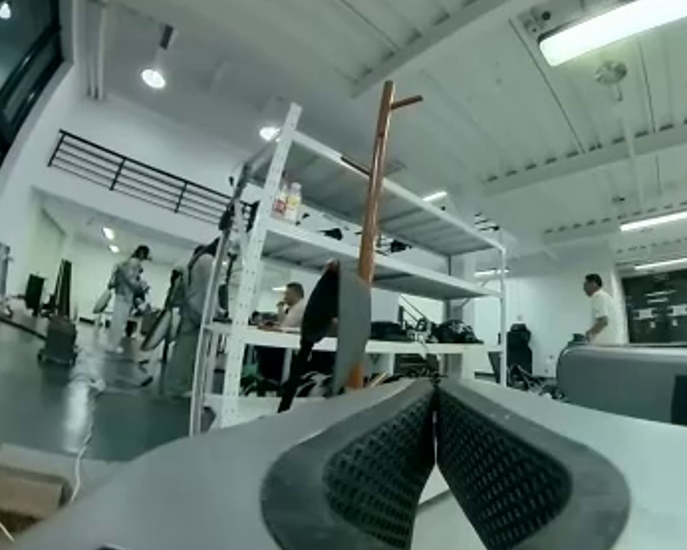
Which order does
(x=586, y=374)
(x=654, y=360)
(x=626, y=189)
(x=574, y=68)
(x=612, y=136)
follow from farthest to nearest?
(x=626, y=189) > (x=612, y=136) > (x=574, y=68) > (x=586, y=374) > (x=654, y=360)

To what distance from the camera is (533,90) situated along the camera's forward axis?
1.715 meters

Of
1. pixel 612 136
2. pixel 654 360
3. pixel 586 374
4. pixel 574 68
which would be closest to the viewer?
pixel 654 360

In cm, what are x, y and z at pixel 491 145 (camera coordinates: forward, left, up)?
(251.3, -140.8, 127.6)

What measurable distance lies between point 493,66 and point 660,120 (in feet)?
5.606

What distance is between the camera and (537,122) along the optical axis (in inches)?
79.48

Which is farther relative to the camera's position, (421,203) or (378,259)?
(421,203)

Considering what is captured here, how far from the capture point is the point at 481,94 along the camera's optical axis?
192.7 cm

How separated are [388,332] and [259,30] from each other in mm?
2174

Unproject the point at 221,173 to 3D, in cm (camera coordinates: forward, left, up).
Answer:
(540.2, 229.7, 177.9)

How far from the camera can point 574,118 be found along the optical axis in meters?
1.825

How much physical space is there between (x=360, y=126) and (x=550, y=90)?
5.440ft

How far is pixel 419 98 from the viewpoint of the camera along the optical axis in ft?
2.329

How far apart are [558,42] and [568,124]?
4.104 feet

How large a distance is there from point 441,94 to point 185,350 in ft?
10.519

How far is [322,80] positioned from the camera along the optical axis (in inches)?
80.36

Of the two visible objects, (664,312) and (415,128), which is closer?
(415,128)

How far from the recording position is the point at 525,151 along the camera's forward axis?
2.457 m

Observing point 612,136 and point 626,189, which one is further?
point 626,189

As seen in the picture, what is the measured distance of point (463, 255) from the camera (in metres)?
2.649

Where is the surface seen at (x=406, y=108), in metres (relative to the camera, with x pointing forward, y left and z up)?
(2.297, -0.478, 1.433)

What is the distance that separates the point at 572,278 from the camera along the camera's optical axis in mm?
4056

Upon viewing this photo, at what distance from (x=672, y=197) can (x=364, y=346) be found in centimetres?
470.1
